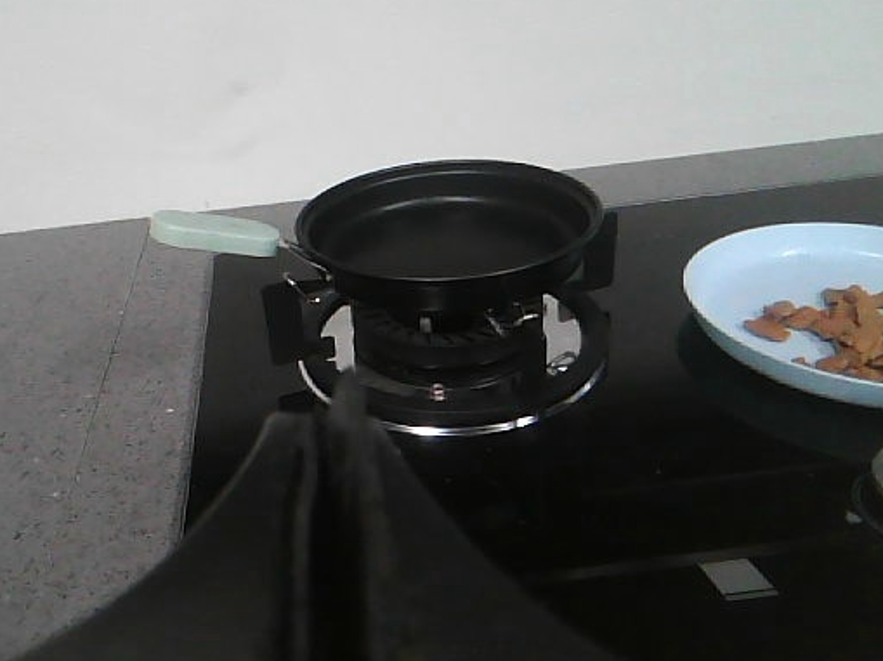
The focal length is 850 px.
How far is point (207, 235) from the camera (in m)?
0.417
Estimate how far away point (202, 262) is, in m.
0.657
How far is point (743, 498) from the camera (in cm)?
37.6
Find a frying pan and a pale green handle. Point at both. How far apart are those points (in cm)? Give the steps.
Frying pan: at (453, 235), depth ~ 50.7 cm
Pale green handle: at (186, 229), depth ~ 41.4 cm
Offset across the image ~ 14.4 cm
Depth offset = 50.7 - 41.4 = 9.3 cm
Distance = sqrt(offset across the image**2 + depth offset**2) = sqrt(14.4**2 + 9.3**2) = 17.1 cm
